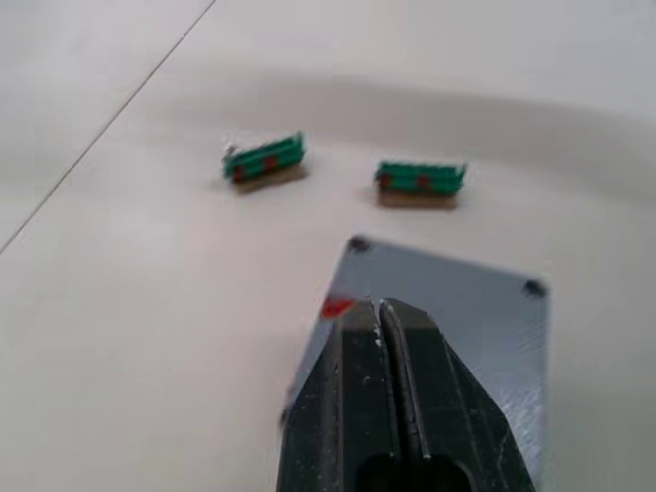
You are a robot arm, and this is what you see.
Edge to edge, the green terminal block at column 406, row 185 spans 2 cm.
Taking its longest dimension, the green terminal block at column 406, row 185 measures about 4 cm.
